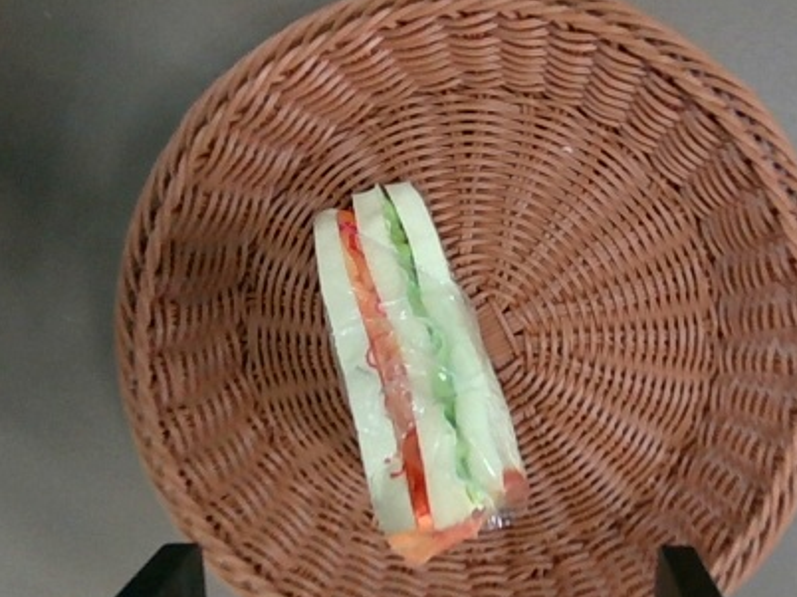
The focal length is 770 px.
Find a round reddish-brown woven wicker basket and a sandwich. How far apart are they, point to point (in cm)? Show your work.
Round reddish-brown woven wicker basket: pixel (631, 223), depth ≈ 33.7 cm
Sandwich: pixel (437, 441), depth ≈ 25.4 cm
Gap across the image ≈ 11.3 cm
Depth gap = 33.7 - 25.4 = 8.3 cm
Total distance = √(gap across the image² + depth gap²) = √(11.3² + 8.3²) = 14.0 cm
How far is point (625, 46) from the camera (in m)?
0.289
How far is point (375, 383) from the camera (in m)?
0.272
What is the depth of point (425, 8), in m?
0.290
